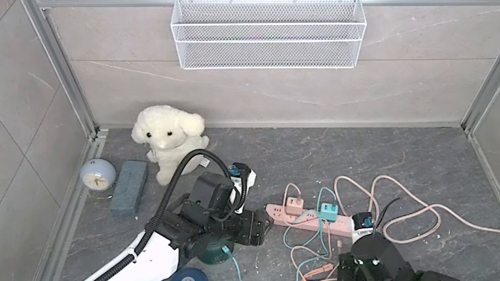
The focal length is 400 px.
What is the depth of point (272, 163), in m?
1.145
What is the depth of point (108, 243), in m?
0.985
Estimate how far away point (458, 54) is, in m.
1.076
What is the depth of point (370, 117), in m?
1.258
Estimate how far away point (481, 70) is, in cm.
111.5
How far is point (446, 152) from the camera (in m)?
1.174
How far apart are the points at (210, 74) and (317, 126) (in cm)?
36.8
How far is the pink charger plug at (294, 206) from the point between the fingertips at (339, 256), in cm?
17.7
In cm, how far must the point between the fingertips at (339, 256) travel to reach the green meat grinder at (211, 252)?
27.4
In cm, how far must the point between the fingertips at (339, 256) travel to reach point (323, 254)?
9.9
